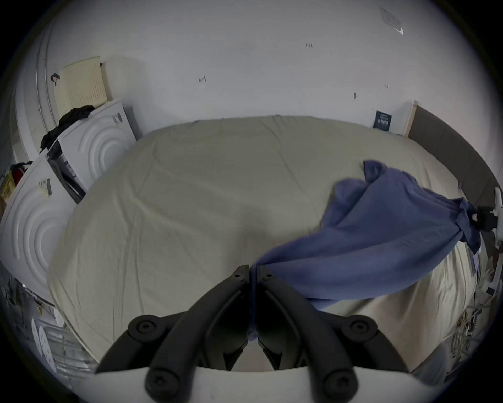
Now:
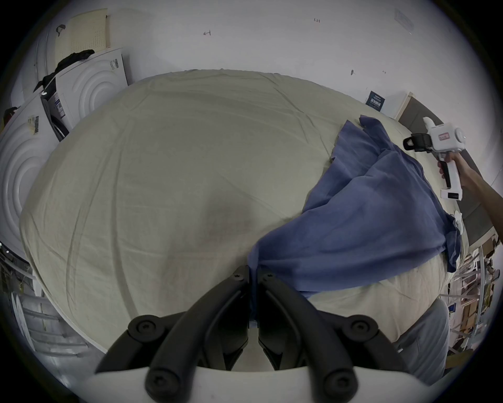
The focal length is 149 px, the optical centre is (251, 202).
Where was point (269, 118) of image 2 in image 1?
[269, 216]
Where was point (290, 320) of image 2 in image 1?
on the gripper
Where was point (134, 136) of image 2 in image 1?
[144, 241]
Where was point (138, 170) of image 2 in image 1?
[156, 289]
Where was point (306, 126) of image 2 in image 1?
[309, 217]
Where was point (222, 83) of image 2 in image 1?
[221, 151]
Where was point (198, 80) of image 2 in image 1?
[199, 144]
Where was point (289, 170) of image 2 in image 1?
hidden
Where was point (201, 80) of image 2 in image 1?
[202, 144]
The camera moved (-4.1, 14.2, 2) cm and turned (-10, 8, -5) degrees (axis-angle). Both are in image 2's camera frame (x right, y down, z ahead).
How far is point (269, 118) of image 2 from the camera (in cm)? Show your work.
In image 1: (269, 216)
Lens distortion: too large to triangulate
Estimated depth: about 26.1 cm
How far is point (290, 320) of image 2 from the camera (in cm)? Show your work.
In image 1: it moves with the camera, so can't triangulate
Estimated depth: about 5.1 cm
